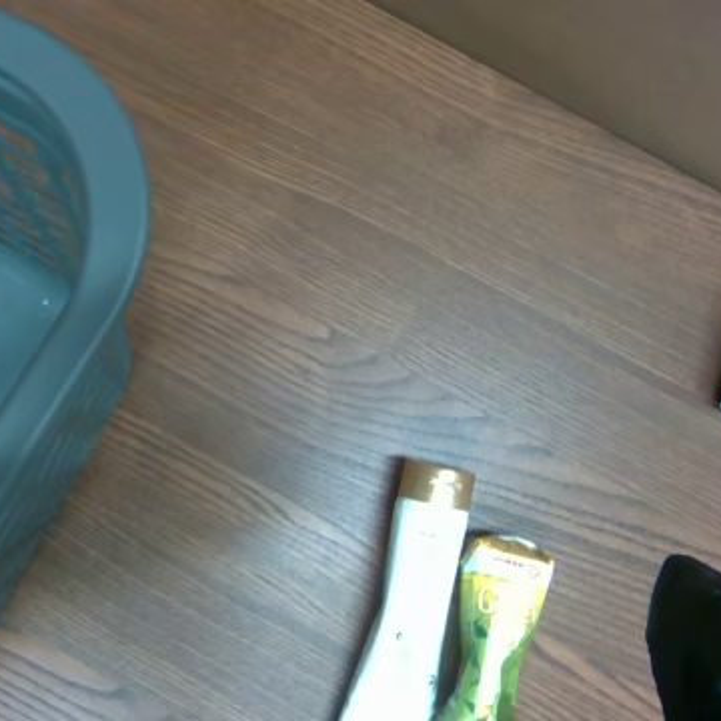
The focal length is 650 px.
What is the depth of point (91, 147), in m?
0.198
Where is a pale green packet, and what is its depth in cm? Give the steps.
Pixel: (505, 569)
Endpoints: (458, 626), (532, 636)
Span in the image = sqrt((532 - 458)^2 + (636 - 626)^2) = 75 px
True span ≈ 4.6 cm
Distance from the camera = focal length * true span / span in the image = 650 * 4.6 / 75 = 39.9 cm
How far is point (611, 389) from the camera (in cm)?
48.5
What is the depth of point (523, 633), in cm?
41.4
